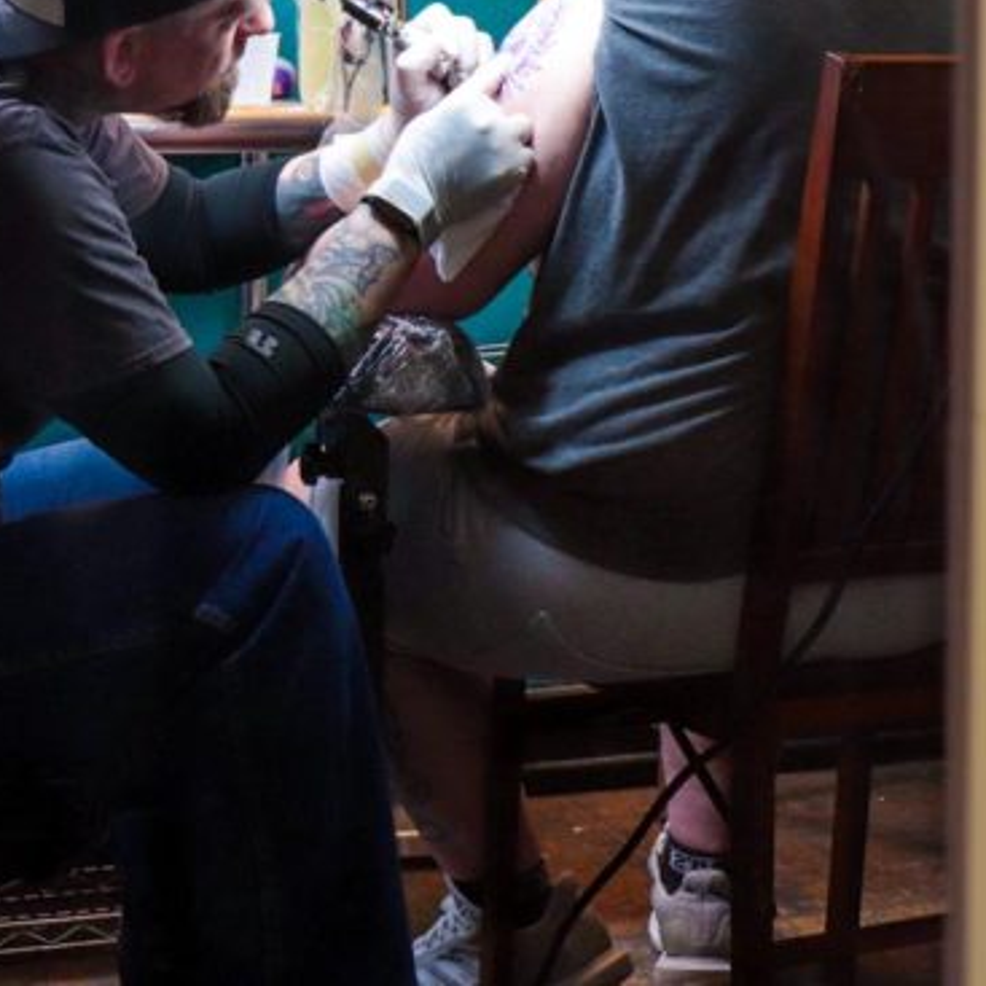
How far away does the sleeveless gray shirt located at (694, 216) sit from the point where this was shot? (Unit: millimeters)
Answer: 2416 millimeters.
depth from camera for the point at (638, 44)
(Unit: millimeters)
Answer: 2437 millimeters.
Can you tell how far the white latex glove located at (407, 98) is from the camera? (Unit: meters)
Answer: 2.753 meters.
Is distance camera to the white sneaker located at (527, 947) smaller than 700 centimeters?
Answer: Yes.
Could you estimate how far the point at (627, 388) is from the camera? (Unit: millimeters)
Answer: 2409 millimeters.
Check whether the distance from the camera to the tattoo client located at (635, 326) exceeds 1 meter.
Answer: Yes.
